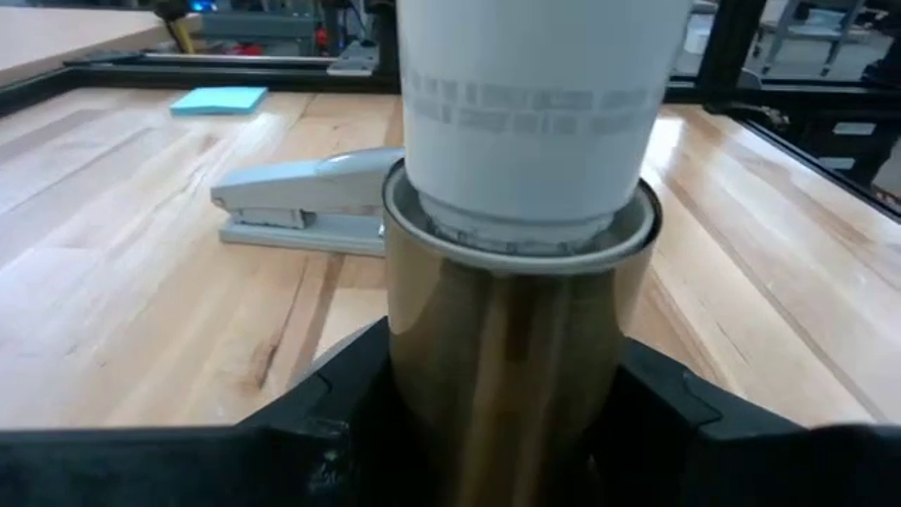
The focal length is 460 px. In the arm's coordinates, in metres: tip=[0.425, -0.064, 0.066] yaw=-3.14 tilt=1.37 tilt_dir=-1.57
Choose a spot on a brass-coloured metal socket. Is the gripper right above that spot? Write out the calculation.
Brass-coloured metal socket: at (507, 354)
Spot straight below the gripper: (480, 492)
Error right in the picture ≈ -0.004 m
Error up in the picture ≈ -0.039 m, after correcting for the viewing angle (in raw pixels, the point is above the landing spot)
Picture right, in the arm's axes = (cos(yaw), sin(yaw)) = (cos(-3.14), sin(-3.14)) = (-1.000, -0.002)
Picture up, in the arm's axes = (-sin(yaw), cos(yaw)) = (0.002, -1.000)
Move = error right * picture right + error up * picture up = -0.004 * (-1.000, -0.002) + (-0.039) * (0.002, -1.000) = (0.004, 0.039) m
Goal = tip + move = (0.425, -0.064) + (0.004, 0.039) = (0.429, -0.025) m
Distance to move = sqrt(0.004^2 + 0.039^2) = 0.039 m
Lined up (within 0.02 m)? 0.039 >= 0.02, so no
